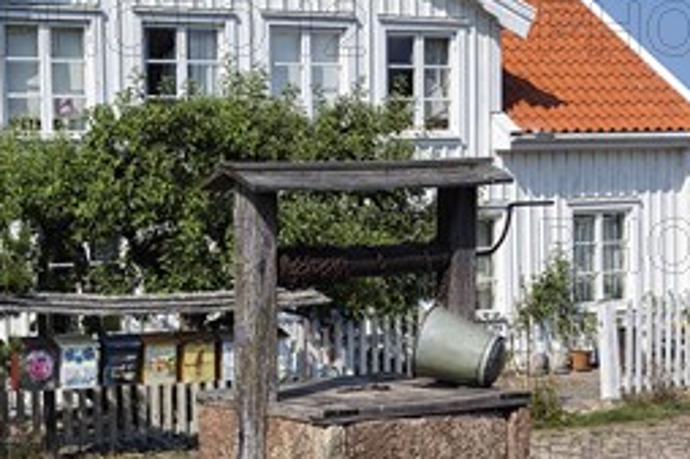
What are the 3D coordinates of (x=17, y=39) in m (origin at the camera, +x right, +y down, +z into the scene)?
(-3.62, -2.10, 18.05)

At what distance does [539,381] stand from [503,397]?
456 inches

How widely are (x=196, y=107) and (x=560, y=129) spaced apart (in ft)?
25.4

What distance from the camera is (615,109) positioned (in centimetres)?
2274

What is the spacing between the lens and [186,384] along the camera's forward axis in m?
14.5

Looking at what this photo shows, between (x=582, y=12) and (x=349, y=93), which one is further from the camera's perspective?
(x=582, y=12)

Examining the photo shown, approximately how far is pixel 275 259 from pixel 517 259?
1425 centimetres

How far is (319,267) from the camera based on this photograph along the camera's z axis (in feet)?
24.8

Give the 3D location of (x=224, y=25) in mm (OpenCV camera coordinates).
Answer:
(-1428, -2398, 19366)

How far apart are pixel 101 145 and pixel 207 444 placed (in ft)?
24.3

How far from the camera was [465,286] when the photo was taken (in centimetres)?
807

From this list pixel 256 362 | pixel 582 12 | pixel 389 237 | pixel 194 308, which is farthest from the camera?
pixel 582 12

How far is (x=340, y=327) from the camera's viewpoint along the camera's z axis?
56.2 feet

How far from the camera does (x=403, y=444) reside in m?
7.09

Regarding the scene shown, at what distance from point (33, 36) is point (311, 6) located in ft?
11.8

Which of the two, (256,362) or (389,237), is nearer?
(256,362)

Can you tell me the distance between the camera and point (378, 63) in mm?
20476

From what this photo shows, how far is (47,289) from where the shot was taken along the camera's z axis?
574 inches

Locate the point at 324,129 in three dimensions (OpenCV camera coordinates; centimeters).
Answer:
(-21, -100, 1636)

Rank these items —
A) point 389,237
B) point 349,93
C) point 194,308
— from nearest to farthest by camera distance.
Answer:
1. point 194,308
2. point 389,237
3. point 349,93

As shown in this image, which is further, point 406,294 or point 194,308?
point 406,294

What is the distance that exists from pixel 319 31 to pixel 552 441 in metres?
7.03

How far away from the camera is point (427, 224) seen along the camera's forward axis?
16.8 metres
